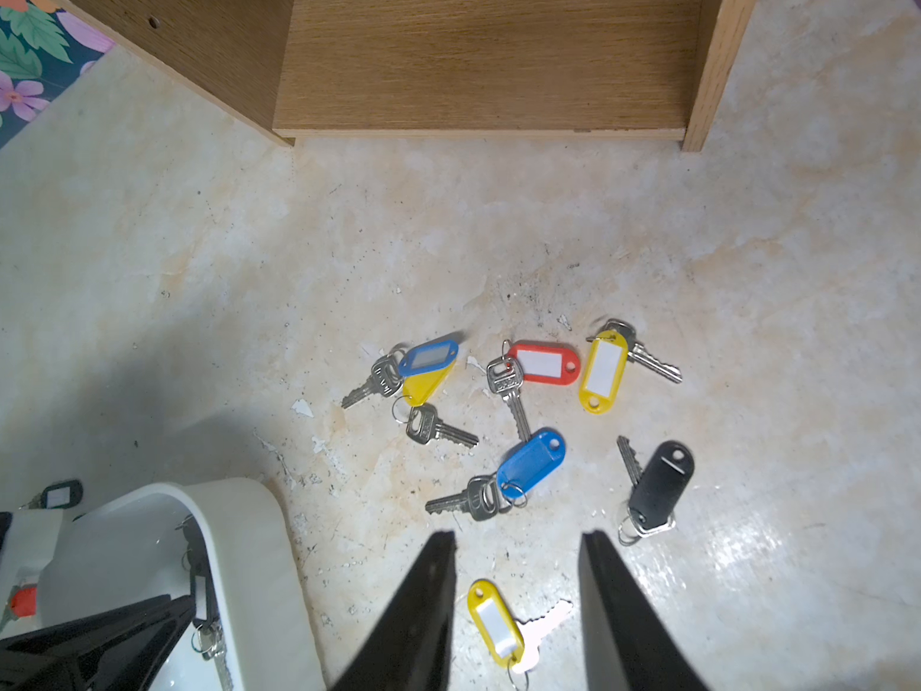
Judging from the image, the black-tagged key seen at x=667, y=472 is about 5.2 centimetres long.
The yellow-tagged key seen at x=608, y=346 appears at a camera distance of 24.4 centimetres.
